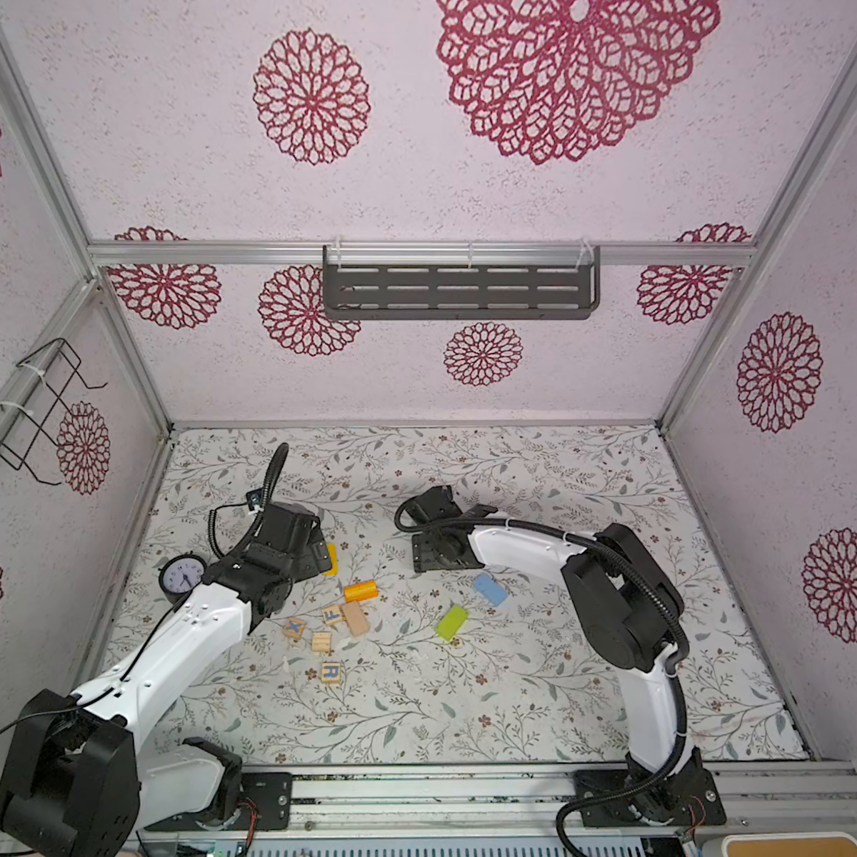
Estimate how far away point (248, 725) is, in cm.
82.6
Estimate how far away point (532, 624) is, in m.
0.93
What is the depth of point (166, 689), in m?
0.48
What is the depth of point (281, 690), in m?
0.86
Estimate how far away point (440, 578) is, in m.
0.99
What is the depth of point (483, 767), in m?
0.79
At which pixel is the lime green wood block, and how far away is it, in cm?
(448, 628), 92.0 cm
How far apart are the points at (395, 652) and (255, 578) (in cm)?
38.5
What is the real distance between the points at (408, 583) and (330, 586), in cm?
14.5
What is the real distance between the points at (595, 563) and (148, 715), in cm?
44.4
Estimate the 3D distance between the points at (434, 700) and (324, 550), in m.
0.30
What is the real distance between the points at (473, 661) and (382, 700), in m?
0.16
